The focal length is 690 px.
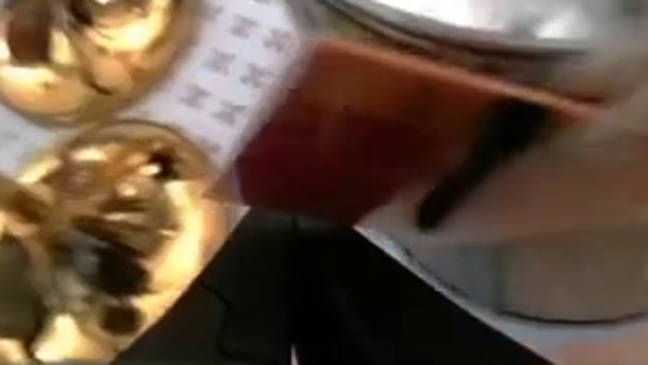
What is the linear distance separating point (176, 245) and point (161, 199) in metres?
0.012

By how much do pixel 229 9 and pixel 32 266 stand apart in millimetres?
82

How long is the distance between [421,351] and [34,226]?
9.5 centimetres

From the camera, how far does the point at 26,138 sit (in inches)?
6.88

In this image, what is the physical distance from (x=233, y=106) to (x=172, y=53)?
0.024 meters

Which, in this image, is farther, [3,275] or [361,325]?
[3,275]

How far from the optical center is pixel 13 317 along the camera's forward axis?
14.9 cm

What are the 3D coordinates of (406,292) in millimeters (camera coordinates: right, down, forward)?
(8, 11, 76)

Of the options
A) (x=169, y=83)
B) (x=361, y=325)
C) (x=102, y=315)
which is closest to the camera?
(x=361, y=325)

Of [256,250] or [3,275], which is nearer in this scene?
[256,250]

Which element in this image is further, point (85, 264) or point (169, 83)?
point (169, 83)

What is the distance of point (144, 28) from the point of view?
0.560 feet

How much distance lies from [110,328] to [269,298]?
8.0 cm

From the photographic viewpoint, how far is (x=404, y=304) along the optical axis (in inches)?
2.88

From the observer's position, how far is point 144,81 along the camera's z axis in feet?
0.557

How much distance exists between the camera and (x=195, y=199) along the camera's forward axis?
15.1 centimetres

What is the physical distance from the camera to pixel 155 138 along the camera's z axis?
0.523ft

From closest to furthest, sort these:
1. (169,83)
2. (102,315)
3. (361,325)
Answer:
(361,325) < (102,315) < (169,83)

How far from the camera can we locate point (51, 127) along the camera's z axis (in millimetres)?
173

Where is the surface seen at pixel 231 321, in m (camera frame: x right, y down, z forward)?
(-0.009, 0.013, 0.067)

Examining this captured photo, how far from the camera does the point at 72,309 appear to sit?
141 millimetres

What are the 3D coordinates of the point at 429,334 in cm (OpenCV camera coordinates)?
(0.9, 1.4, 6.8)
